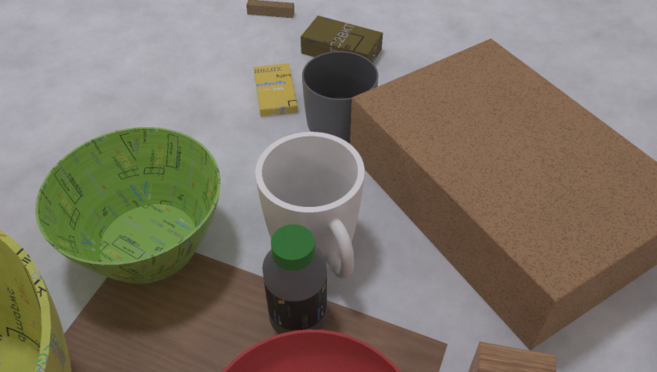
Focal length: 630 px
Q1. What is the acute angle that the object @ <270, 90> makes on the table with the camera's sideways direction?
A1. 80 deg

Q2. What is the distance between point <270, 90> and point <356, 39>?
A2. 12 cm

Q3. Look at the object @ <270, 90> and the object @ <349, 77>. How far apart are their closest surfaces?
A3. 1 cm

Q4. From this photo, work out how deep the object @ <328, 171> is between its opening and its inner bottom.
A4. 8 cm

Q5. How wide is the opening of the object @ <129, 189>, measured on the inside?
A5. 14 cm

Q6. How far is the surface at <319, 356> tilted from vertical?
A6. 41 deg

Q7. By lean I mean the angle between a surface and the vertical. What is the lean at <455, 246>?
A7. 0 deg

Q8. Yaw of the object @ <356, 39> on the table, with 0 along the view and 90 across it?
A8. 65 deg

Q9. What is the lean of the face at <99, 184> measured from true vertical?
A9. 23 deg

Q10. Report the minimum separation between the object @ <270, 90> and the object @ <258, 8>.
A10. 10 cm

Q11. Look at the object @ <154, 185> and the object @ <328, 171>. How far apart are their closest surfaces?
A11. 3 cm

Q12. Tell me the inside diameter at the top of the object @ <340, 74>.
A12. 7 cm

